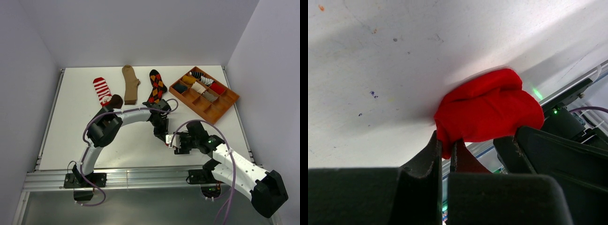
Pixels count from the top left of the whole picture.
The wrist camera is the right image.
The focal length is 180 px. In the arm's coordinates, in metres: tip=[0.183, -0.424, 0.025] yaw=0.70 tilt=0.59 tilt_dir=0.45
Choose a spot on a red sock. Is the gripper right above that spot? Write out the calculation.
Red sock: pixel (488, 110)
Going straight down, the gripper lands at: (439, 119)
Gap right in the picture ≈ 0.028 m
Gap up in the picture ≈ 0.024 m
Picture right, in the arm's axes = (cos(yaw), sin(yaw)) = (cos(0.70), sin(0.70)) = (0.765, 0.644)
Picture up, in the arm's axes = (-sin(yaw), cos(yaw)) = (-0.644, 0.765)
Move = gap right · picture right + gap up · picture up = 0.028 · (0.765, 0.644) + 0.024 · (-0.644, 0.765) = (0.006, 0.036) m
New position = tip + move = (0.183, -0.424) + (0.006, 0.036) = (0.189, -0.388) m
Length of the move = √(0.006² + 0.036²) = 0.036 m
Lined up (within 0.02 m)? 0.036 ≥ 0.02, so no
